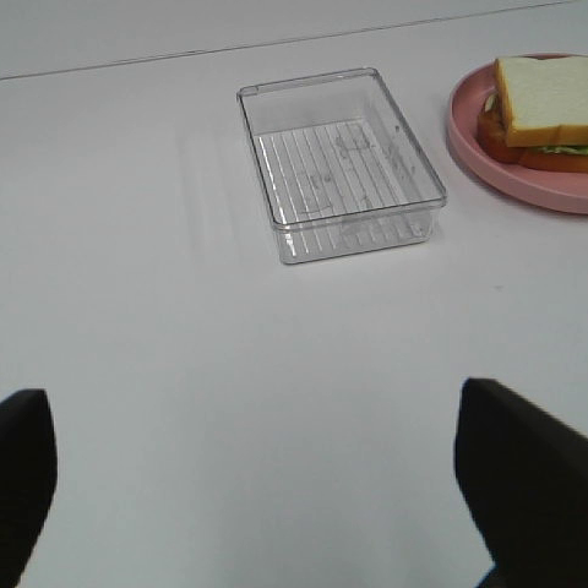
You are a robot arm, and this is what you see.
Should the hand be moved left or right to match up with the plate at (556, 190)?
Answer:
Right, that's it.
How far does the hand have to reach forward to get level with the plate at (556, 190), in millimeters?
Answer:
Around 364 millimeters to go.
